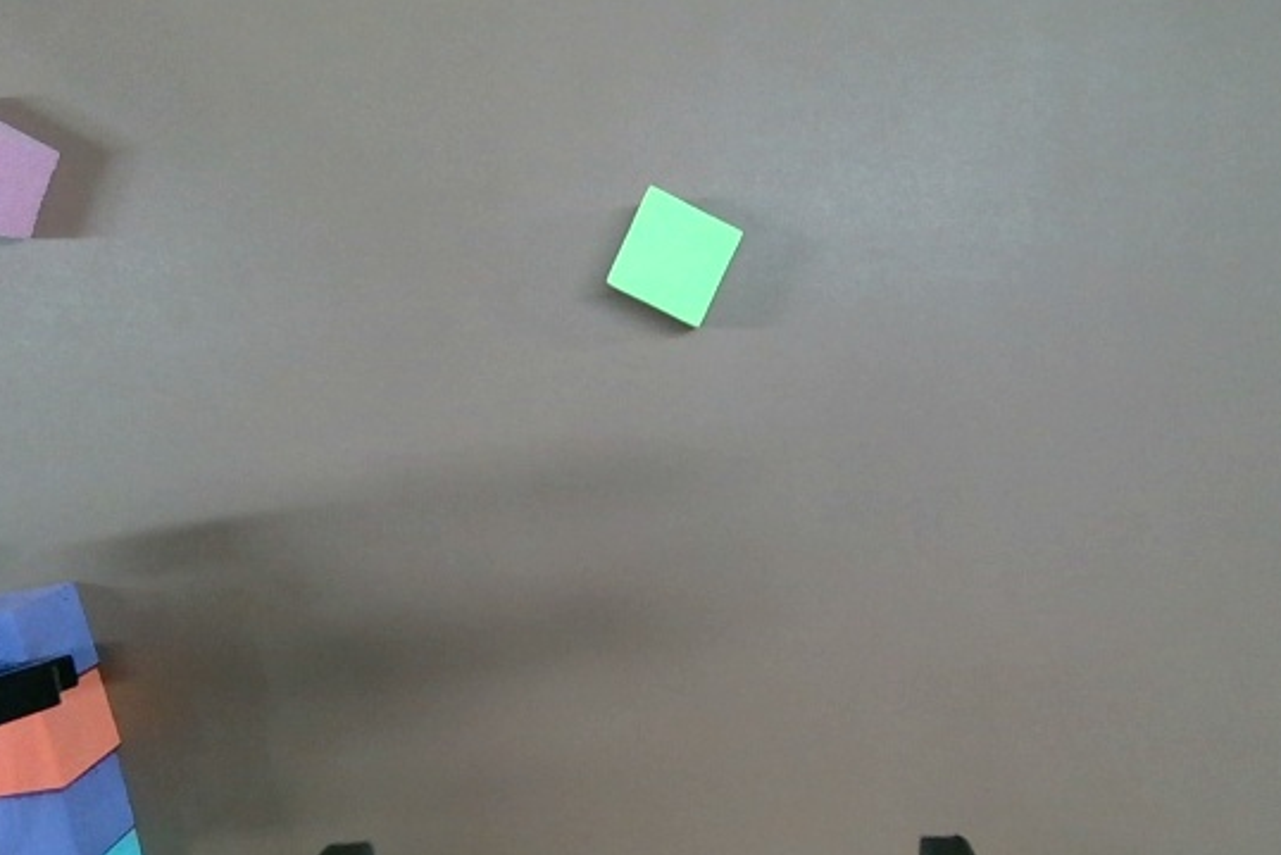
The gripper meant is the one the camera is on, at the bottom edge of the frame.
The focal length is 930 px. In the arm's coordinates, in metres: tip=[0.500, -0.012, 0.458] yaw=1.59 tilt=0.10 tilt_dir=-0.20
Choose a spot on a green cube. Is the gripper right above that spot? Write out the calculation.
Green cube: pixel (677, 248)
Spot straight below the gripper: (703, 461)
Gap right in the picture ≈ -0.011 m
Gap up in the picture ≈ 0.133 m
Picture right, in the arm's axes = (cos(yaw), sin(yaw)) = (cos(1.59), sin(1.59)) = (-0.019, 1.000)
Picture up, in the arm's axes = (-sin(yaw), cos(yaw)) = (-1.000, -0.019)
Move = gap right × picture right + gap up × picture up = -0.011 × (-0.019, 1.000) + 0.133 × (-1.000, -0.019) = (-0.133, -0.014) m
New position = tip + move = (0.500, -0.012) + (-0.133, -0.014) = (0.367, -0.026) m
Distance to move = √((-0.133)² + (-0.014)²) = 0.134 m
Lined up (within 0.02 m)? 0.134 ≥ 0.02, so no
